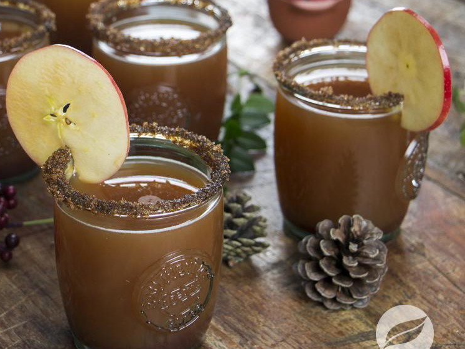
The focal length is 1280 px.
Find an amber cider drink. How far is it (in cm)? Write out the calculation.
Location: (342, 143)
Edges: (308, 42), (388, 237)
Apparent size = √((388 − 308)² + (237 − 42)²) = 211 px
Real size ≈ 11.1 cm
Distance from the camera = focal length × real size / apparent size = 1280 × 11.1 / 211 = 67.3 cm
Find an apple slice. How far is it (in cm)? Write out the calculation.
Location: (68, 111)
Edges: (21, 58), (119, 167)
Apparent size = √((119 − 21)² + (167 − 58)²) = 147 px
Real size ≈ 6.7 cm
Distance from the camera = focal length × real size / apparent size = 1280 × 6.7 / 147 = 58.3 cm
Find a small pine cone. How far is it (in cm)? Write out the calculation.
Location: (343, 262)
Edges: (319, 301), (368, 220)
Apparent size = √((368 − 319)² + (301 − 220)²) = 95 px
Real size ≈ 4.8 cm
Distance from the camera = focal length × real size / apparent size = 1280 × 4.8 / 95 = 64.7 cm
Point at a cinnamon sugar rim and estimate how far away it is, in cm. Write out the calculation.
Location: (140, 209)
Edges: (49, 190), (226, 164)
Apparent size = √((226 − 49)² + (190 − 164)²) = 179 px
Real size ≈ 8.1 cm
Distance from the camera = focal length × real size / apparent size = 1280 × 8.1 / 179 = 57.9 cm
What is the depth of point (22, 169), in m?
0.75
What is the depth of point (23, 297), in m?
0.65
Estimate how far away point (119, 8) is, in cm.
77.2
